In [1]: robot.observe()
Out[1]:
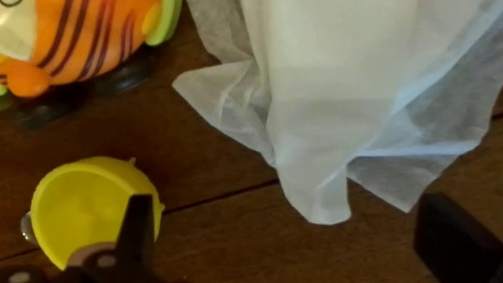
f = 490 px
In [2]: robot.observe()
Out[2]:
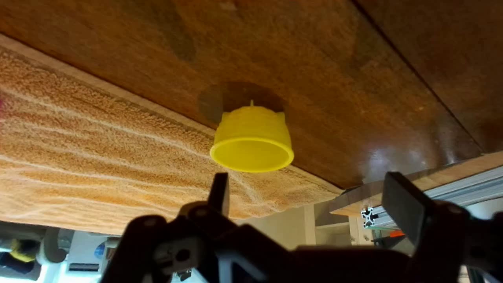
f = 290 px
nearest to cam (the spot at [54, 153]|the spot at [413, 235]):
The spot at [413, 235].
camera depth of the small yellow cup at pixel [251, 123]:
195 mm.
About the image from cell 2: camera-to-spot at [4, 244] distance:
2982 mm.
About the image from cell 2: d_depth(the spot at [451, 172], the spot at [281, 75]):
214 mm.
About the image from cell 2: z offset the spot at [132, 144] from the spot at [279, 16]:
120 mm.
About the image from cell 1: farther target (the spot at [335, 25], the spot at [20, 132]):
The spot at [20, 132].
